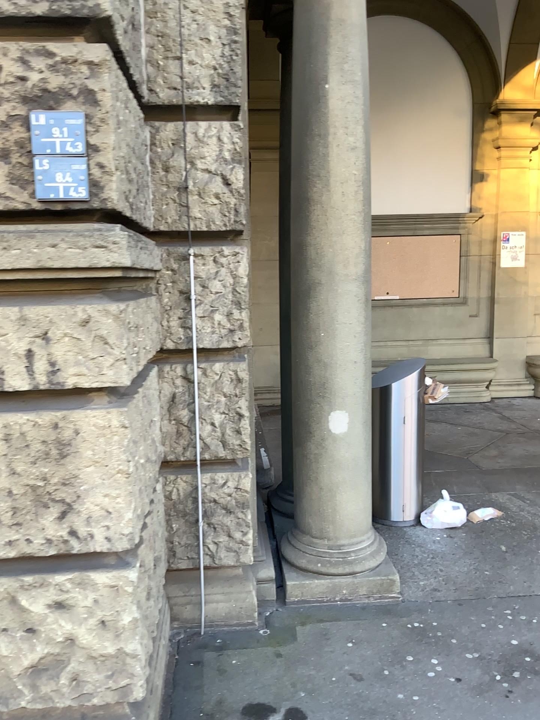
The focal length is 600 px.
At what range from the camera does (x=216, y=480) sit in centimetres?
270

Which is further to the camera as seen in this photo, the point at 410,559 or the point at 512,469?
the point at 512,469

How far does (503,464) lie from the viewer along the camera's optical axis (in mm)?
4742

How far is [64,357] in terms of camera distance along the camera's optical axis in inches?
67.4

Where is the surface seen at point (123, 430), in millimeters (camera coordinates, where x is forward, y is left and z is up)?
(1793, 435, -235)

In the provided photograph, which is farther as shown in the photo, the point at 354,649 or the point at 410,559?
the point at 410,559

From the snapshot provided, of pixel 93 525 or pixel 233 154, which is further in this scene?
pixel 233 154

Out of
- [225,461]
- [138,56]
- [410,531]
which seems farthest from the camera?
[410,531]

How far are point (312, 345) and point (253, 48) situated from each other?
191 cm

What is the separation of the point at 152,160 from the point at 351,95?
3.38 feet

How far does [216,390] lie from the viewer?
2633mm

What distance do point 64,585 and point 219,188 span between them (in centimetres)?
163

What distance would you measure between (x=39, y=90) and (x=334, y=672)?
2.35 m

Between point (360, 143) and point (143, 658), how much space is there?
2.34 m

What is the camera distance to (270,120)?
12.0 ft

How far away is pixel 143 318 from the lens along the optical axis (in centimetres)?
186

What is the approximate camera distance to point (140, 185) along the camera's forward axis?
7.66 ft

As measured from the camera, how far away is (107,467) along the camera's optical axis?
70.0 inches

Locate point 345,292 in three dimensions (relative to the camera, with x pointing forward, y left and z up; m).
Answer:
(2.89, -0.37, 0.29)

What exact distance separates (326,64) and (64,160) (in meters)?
1.58

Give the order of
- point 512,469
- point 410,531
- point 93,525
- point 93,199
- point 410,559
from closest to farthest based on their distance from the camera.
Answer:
1. point 93,199
2. point 93,525
3. point 410,559
4. point 410,531
5. point 512,469

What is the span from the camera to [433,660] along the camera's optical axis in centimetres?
250

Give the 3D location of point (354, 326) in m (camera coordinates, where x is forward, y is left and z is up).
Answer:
(2.92, -0.42, 0.13)
